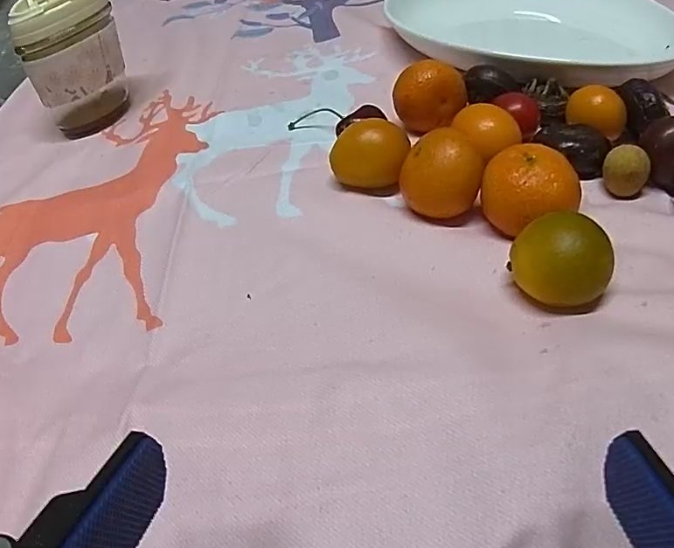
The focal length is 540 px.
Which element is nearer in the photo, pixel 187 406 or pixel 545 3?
pixel 187 406

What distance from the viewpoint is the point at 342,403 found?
18.0 cm

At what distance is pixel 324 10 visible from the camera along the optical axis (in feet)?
1.651

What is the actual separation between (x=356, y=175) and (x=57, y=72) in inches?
9.95

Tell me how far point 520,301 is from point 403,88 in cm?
14.9

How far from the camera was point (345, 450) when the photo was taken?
0.165 m

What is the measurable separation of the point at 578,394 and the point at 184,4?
64.0 cm

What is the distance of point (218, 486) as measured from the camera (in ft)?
0.530

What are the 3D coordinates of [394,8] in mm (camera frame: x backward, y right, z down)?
(-404, 44, -219)

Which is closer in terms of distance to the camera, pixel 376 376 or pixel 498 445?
pixel 498 445

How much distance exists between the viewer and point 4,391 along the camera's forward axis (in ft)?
0.682

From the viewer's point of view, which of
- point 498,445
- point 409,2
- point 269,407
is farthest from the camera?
point 409,2

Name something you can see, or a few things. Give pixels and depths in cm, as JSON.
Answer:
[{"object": "greenish orange", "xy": [562, 260], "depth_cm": 18.5}, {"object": "lidded jar", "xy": [70, 59], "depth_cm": 33.8}, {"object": "pink deer-print cloth", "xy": [304, 343], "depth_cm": 20.6}, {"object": "white oval dish", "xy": [540, 24], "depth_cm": 41.6}]

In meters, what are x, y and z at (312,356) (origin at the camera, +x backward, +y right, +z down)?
(-0.201, -0.009, 0.031)

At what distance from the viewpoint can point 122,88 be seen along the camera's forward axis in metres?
0.392

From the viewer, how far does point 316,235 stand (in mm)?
253

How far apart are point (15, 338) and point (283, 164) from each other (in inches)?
6.86

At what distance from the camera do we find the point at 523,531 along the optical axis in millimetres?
132
